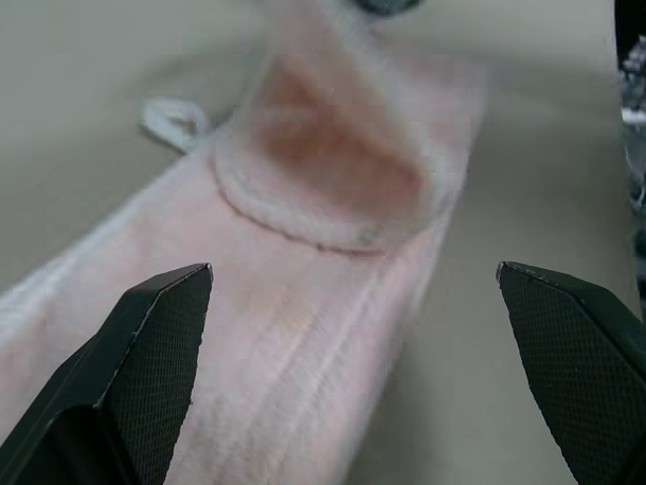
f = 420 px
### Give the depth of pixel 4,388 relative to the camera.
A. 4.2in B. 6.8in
A. 4.2in

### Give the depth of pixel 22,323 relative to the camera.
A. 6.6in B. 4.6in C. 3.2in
B. 4.6in

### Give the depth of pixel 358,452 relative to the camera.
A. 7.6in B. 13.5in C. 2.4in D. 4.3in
D. 4.3in

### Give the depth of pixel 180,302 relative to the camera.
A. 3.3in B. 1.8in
A. 3.3in

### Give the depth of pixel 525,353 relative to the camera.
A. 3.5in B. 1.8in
A. 3.5in

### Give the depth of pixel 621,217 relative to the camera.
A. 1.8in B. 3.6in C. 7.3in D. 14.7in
C. 7.3in

